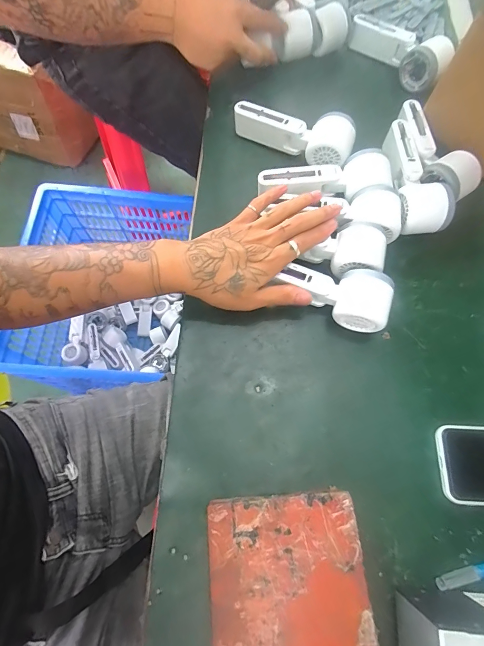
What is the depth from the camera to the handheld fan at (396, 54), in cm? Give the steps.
Edge pixels: (348, 42), (446, 68)
True size across the line of sight: about 15.7 cm
Size in the image = sqrt((446 - 348)^2 + (68 - 42)^2) = 101 px
Focal length: about 340 px
Depth = focal length * true size / size in the image = 340 * 15.7 / 101 = 52.9 cm
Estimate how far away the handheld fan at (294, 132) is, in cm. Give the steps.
Edge pixels: (234, 127), (354, 142)
True size across the line of sight: about 16.2 cm
Size in the image = sqrt((354 - 234)^2 + (142 - 127)^2) = 121 px
Depth = focal length * true size / size in the image = 340 * 16.2 / 121 = 45.5 cm
